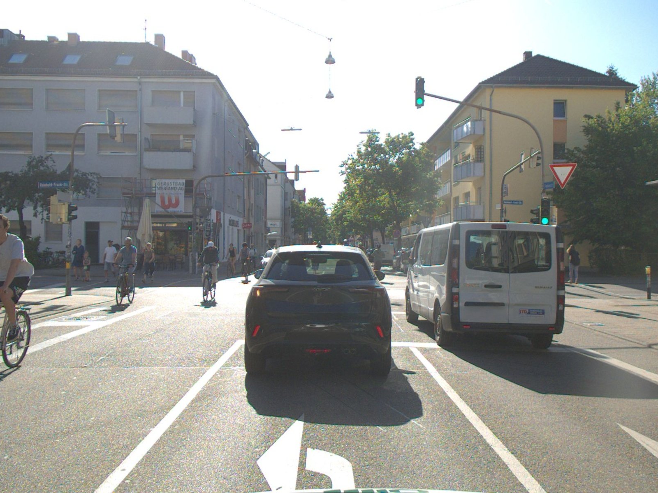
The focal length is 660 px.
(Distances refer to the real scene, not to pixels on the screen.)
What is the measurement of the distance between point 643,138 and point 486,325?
31.3 metres

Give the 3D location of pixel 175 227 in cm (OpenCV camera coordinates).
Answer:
(-978, -114, 4246)

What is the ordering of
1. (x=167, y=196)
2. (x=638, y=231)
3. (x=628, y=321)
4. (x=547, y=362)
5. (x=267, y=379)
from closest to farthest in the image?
(x=267, y=379)
(x=547, y=362)
(x=628, y=321)
(x=638, y=231)
(x=167, y=196)

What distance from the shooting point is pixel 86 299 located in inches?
781

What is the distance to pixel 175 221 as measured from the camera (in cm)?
4479

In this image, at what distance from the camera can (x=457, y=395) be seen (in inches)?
273

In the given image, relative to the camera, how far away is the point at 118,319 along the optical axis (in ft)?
47.2

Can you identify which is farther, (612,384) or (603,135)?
(603,135)

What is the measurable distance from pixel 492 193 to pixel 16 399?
40.9 metres

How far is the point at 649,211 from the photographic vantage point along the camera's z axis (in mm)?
36216

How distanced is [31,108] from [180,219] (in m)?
12.3

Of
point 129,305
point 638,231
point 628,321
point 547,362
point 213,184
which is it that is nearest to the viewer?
point 547,362

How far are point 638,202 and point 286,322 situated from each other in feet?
121

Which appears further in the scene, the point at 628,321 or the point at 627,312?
the point at 627,312

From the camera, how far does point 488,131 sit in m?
44.9

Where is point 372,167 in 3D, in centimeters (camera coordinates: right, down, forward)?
(359, -632, 5512)

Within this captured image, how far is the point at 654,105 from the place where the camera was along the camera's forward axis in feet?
152

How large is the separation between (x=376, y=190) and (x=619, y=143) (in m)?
22.8

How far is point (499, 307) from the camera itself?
990cm

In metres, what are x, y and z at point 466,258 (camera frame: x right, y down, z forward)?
(2.09, 0.17, 10.04)

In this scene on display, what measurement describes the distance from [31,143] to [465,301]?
138 feet

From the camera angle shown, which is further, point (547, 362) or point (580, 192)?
point (580, 192)

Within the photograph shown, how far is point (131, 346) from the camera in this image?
1034 centimetres
